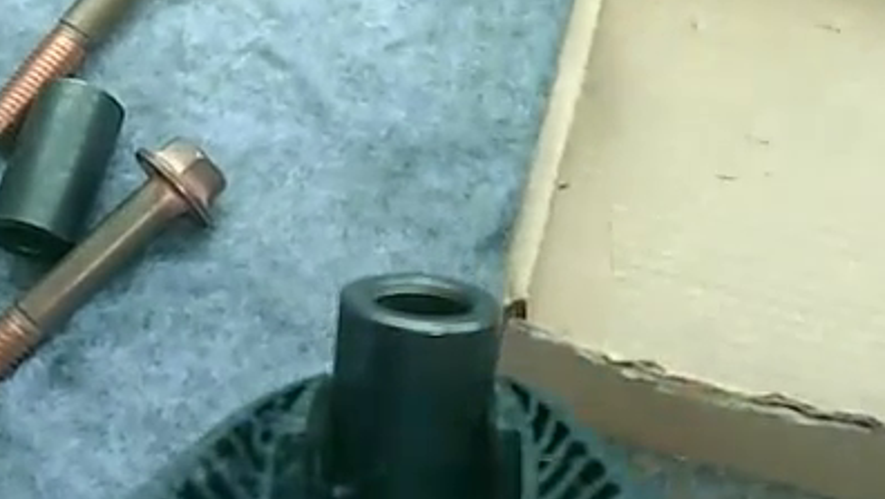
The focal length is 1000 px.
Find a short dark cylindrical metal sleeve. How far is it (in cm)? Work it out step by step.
Location: (41, 206)
Edge pixels: (22, 254), (91, 86)
Size in the image = sqrt((91 - 22)**2 + (254 - 86)**2) = 182 px
Physical size ~ 3.7 cm
Distance = focal length * physical size / size in the image = 1000 * 3.7 / 182 = 20.3 cm
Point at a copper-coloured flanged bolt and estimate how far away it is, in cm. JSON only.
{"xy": [186, 184], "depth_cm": 19.8}
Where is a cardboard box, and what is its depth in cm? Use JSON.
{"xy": [830, 247], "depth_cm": 21.2}
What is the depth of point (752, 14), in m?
0.240
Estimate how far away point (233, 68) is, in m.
0.228
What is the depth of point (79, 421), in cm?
19.0
